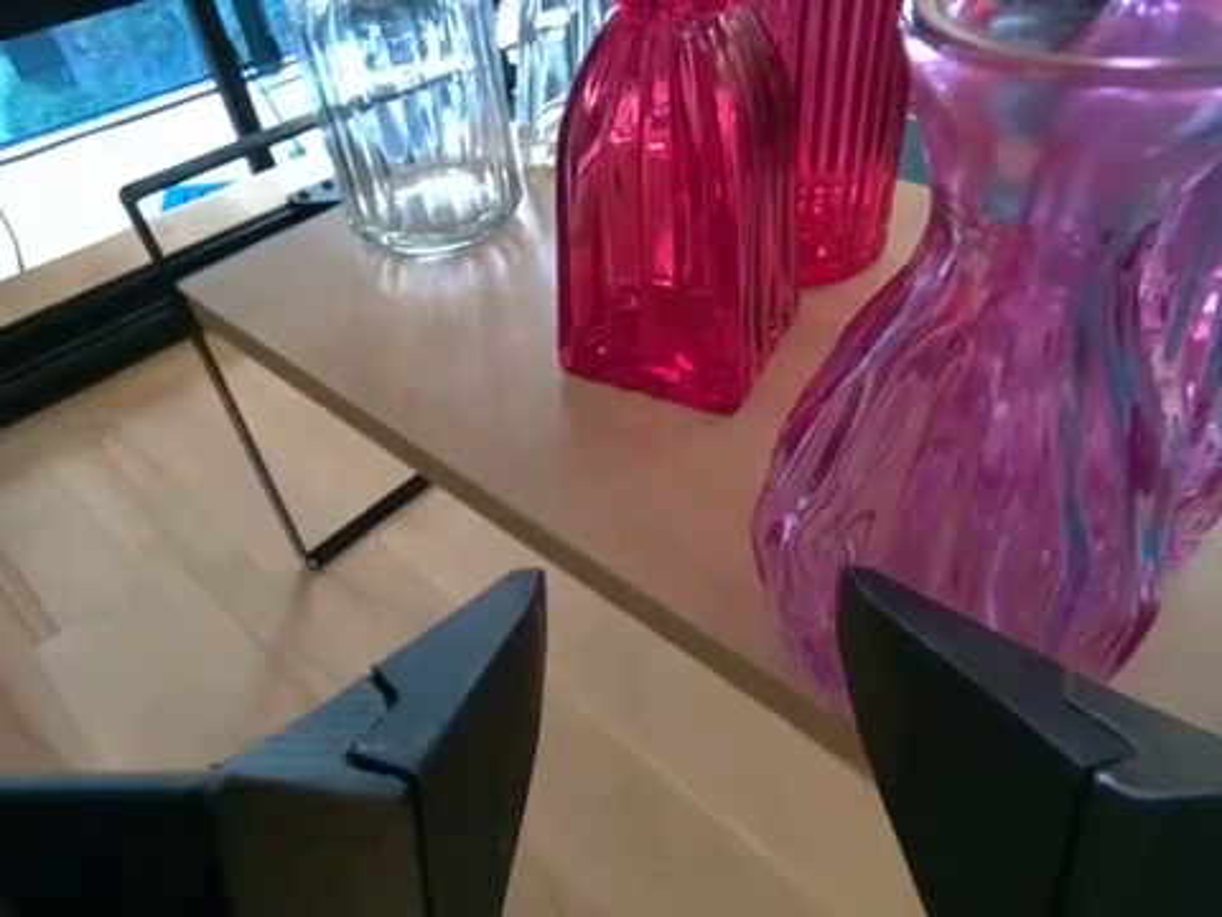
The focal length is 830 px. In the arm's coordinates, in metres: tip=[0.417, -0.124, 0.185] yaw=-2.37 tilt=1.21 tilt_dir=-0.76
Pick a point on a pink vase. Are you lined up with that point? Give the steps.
Pink vase: at (1070, 380)
Going straight down, the gripper lands: below the picture
Error right in the picture: about 0.050 m
Error up in the picture: about 0.020 m
Picture right, in the arm's axes = (cos(yaw), sin(yaw)) = (cos(-2.37), sin(-2.37)) = (-0.717, -0.697)
Picture up, in the arm's axes = (-sin(yaw), cos(yaw)) = (0.697, -0.717)
Move = error right * picture right + error up * picture up = 0.050 * (-0.717, -0.697) + 0.020 * (0.697, -0.717) = (-0.022, -0.049) m
New position = tip + move = (0.417, -0.124) + (-0.022, -0.049) = (0.395, -0.173) m
Distance to move = sqrt((-0.022)^2 + (-0.049)^2) = 0.054 m
Lined up (within 0.02 m)? 0.054 >= 0.02, so no
